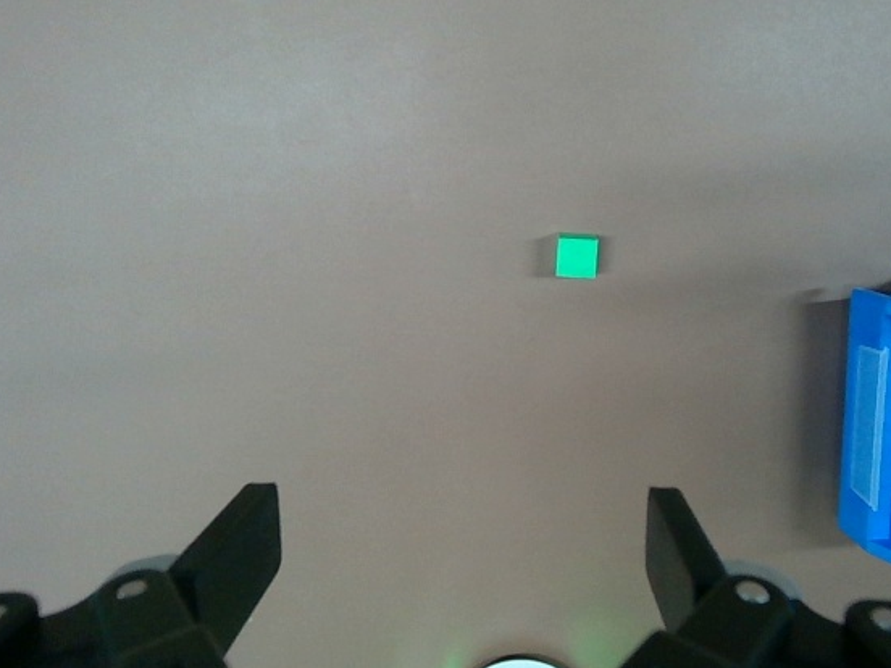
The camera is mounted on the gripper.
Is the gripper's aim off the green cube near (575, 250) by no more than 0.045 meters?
No.
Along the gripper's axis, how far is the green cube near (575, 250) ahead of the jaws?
The axial distance from the jaws to the green cube near (575, 250) is 0.395 meters.
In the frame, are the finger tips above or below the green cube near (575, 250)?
In the frame, the finger tips are below the green cube near (575, 250).
